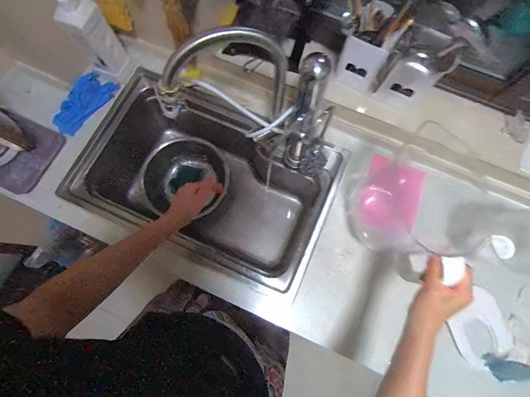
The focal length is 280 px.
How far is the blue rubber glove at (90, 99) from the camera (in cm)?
76.3
